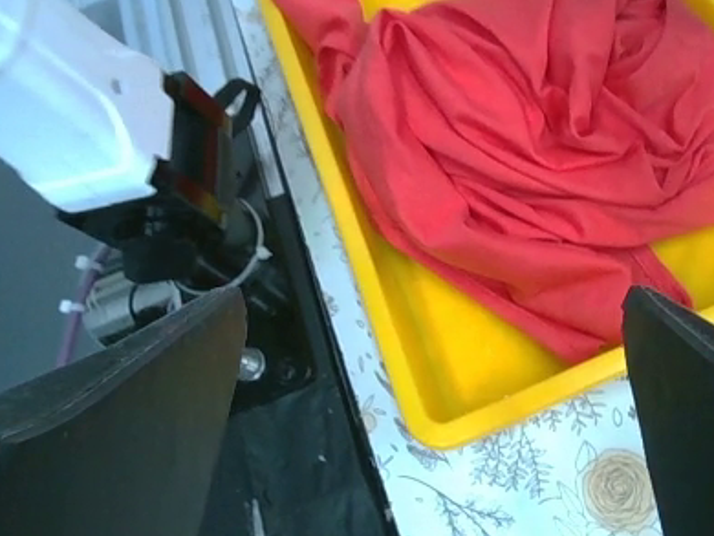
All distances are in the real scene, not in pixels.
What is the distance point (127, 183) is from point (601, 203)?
227 mm

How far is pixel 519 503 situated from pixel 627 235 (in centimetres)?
14.9

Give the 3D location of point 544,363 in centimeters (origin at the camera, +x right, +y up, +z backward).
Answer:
(10.3, -5.2, -38.9)

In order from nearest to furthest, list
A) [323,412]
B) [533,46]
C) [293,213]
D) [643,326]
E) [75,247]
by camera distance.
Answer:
[643,326]
[533,46]
[323,412]
[293,213]
[75,247]

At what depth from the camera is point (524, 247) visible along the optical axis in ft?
1.183

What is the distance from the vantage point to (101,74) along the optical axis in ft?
0.978

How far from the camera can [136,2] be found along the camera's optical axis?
583 mm

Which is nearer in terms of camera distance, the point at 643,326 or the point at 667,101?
the point at 643,326

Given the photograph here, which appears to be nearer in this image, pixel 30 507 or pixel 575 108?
pixel 30 507

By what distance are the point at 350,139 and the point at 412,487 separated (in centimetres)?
19.0

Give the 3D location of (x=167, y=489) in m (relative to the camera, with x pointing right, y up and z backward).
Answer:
(-0.028, -0.033, -0.115)

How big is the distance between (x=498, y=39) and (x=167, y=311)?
0.244 m

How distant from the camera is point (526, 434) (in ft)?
1.252

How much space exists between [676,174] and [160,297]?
29.5cm

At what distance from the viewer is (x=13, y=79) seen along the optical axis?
0.265 m

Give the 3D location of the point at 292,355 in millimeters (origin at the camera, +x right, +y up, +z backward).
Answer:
(-37, -51, -433)

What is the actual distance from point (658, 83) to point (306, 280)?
9.28 inches

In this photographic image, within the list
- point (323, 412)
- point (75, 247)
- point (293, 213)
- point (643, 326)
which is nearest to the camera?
point (643, 326)

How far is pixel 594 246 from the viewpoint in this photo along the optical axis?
0.367 meters

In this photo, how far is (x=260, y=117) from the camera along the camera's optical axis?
505 mm

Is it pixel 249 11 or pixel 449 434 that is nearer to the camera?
pixel 449 434

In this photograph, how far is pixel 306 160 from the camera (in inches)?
18.95

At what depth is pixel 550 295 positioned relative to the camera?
0.371 meters
